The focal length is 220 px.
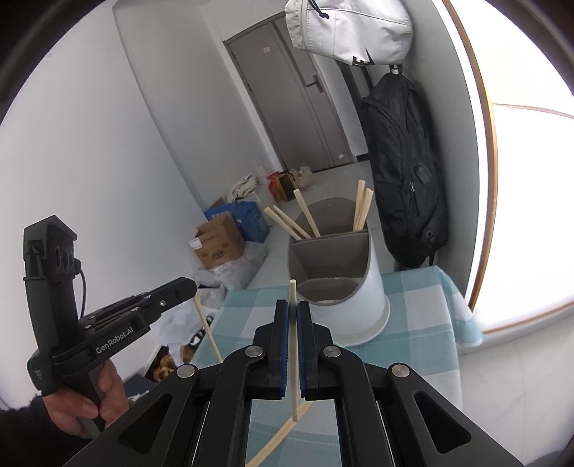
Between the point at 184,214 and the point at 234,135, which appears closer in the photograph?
the point at 184,214

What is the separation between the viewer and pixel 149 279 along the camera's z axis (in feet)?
3.189

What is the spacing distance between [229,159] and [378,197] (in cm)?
163.3

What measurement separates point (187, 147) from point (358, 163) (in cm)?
172.9

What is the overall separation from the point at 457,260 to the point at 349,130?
2.143 metres

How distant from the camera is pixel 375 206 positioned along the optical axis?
4.444 feet

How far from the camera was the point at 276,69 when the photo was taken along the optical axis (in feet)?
5.873

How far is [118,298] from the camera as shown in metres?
0.789

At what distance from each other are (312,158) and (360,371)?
2.596 meters

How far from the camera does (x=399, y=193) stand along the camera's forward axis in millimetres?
402

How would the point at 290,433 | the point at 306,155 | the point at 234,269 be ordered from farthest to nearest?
the point at 306,155 → the point at 234,269 → the point at 290,433

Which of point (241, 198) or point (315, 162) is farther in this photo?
point (315, 162)

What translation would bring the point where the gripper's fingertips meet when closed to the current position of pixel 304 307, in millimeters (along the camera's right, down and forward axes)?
(5, -7, -17)

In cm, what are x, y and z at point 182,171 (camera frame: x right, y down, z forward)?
(-73.7, -51.7, 128.4)

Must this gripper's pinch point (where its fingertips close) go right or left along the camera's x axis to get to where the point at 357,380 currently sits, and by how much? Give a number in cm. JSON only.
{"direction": "right", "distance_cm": 1.9}

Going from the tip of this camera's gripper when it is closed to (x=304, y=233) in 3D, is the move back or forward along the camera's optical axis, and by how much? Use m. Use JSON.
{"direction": "forward", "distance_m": 0.163}

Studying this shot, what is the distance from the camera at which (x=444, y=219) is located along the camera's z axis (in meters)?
0.405

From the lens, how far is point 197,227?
132.4 cm

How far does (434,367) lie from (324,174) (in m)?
2.287

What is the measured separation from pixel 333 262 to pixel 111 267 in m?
1.041

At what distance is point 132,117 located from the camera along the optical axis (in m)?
0.870

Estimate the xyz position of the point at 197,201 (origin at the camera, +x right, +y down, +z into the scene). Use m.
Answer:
(-0.654, -0.330, 1.398)

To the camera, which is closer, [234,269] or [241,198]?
[234,269]

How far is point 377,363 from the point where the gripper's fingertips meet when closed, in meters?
0.193

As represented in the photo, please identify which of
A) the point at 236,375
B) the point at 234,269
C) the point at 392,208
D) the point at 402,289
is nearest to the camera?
the point at 236,375

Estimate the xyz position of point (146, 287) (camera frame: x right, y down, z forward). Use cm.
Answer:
(-75.4, 19.3, 94.5)

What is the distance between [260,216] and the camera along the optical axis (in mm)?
1541
